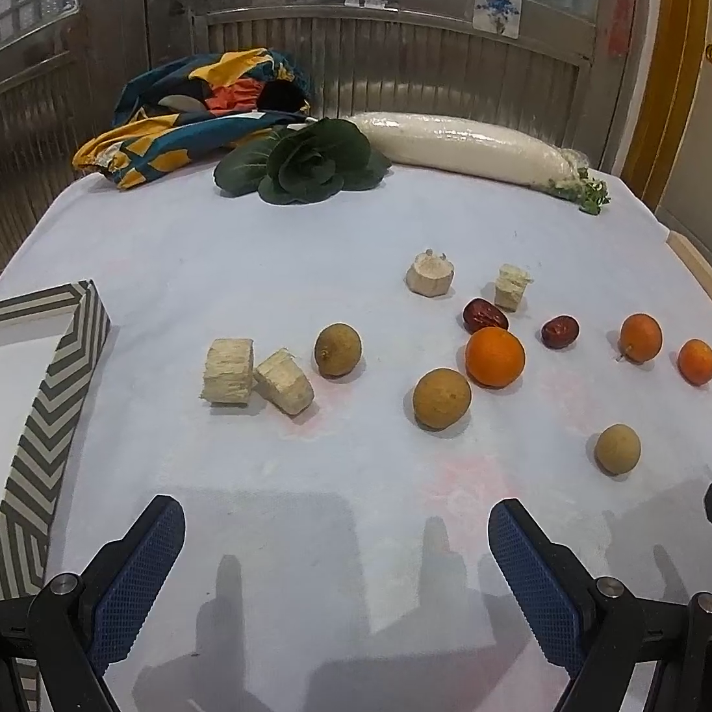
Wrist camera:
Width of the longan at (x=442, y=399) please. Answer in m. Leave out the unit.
0.030
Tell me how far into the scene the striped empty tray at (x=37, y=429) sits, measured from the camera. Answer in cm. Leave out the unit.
14.1
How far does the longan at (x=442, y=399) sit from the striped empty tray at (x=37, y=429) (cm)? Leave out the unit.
18.1
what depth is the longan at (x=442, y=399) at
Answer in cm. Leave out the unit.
17.0
